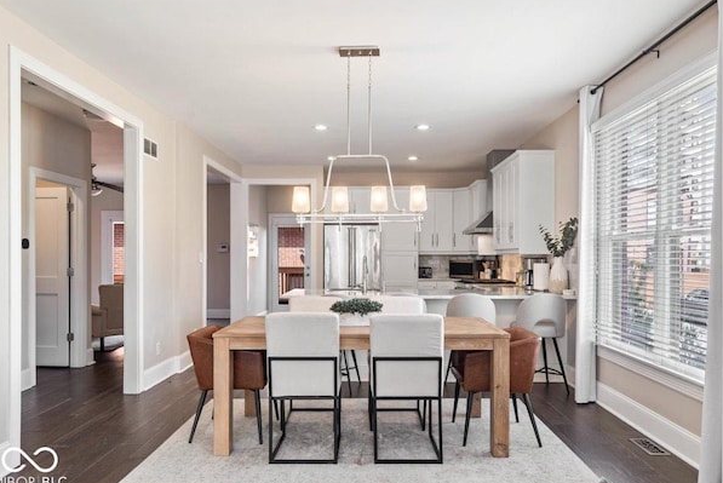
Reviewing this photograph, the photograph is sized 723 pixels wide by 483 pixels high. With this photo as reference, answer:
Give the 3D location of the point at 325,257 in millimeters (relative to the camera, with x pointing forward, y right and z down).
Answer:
(7902, -566, 247)

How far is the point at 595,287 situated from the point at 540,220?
1314 mm

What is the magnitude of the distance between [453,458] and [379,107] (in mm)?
3188

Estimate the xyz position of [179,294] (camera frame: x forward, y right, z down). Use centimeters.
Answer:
(532, -191, 56)

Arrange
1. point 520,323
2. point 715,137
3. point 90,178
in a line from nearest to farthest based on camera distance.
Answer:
point 715,137 → point 520,323 → point 90,178

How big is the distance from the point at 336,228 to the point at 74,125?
379 cm

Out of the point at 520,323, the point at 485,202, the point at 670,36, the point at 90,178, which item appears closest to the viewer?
the point at 670,36

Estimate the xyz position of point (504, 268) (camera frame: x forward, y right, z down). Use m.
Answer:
(7.36, 2.08, 0.39)

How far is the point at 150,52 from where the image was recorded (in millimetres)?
3527

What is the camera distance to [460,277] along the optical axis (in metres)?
8.16

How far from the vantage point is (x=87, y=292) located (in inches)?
223

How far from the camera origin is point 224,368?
3.07 meters

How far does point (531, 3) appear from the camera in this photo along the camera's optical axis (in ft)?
9.29

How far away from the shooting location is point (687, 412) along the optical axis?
305 centimetres

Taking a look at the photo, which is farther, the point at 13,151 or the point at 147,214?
the point at 147,214

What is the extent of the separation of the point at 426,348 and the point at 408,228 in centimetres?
526

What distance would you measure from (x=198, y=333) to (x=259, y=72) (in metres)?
2.00

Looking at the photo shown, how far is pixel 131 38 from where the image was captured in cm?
329

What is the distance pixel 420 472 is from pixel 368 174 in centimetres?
634

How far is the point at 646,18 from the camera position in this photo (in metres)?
3.04

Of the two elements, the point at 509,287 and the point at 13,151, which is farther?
the point at 509,287

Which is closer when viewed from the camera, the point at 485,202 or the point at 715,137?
the point at 715,137

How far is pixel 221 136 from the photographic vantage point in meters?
5.98
